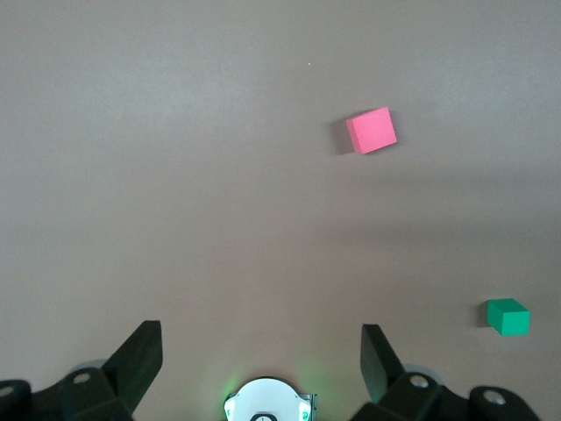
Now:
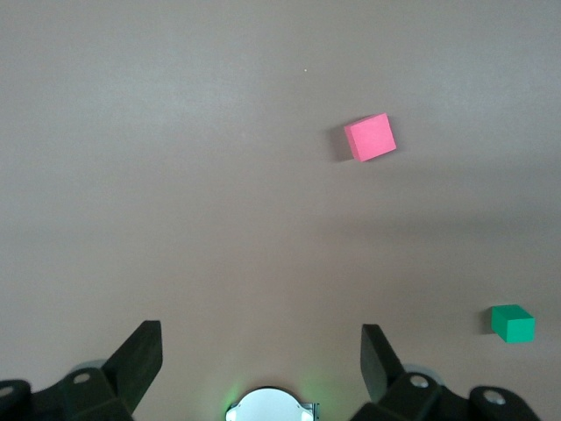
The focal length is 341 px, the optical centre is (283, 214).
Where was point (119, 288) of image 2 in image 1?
[121, 277]
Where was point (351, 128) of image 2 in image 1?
[352, 121]
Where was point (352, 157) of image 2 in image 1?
[353, 150]
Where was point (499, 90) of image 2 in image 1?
[497, 87]
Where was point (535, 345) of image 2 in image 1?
[529, 338]
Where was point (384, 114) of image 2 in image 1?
[385, 108]
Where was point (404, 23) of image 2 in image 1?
[406, 19]
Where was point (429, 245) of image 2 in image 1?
[427, 238]
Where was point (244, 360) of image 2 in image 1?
[243, 350]
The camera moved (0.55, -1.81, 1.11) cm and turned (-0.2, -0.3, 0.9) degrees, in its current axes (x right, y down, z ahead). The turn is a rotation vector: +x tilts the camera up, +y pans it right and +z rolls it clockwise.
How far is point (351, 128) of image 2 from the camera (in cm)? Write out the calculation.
Match in image 1: (352, 121)
Lens distortion: small
With the camera's turn undone = (352, 121) rotated by (0.2, 0.3, -0.9) degrees = (352, 119)
Shift in y = 119 - 128 = -9 px, too small to triangulate
Depth by eye ≈ 53.3 cm
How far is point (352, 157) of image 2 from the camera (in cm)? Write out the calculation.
Match in image 1: (353, 150)
Lens distortion: small
With the camera's turn undone = (353, 150) rotated by (0.2, 0.3, -0.9) degrees = (354, 148)
Shift in y = 148 - 157 = -9 px, too small to triangulate
Depth by eye ≈ 60.1 cm
